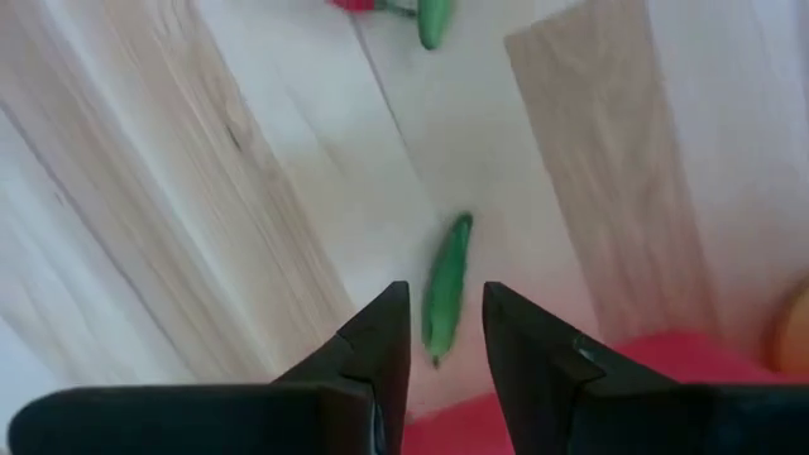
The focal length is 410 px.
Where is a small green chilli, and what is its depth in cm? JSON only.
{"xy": [445, 286], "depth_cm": 15.2}
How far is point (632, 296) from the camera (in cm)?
16.0
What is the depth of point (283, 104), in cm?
13.9
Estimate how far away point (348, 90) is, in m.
0.138
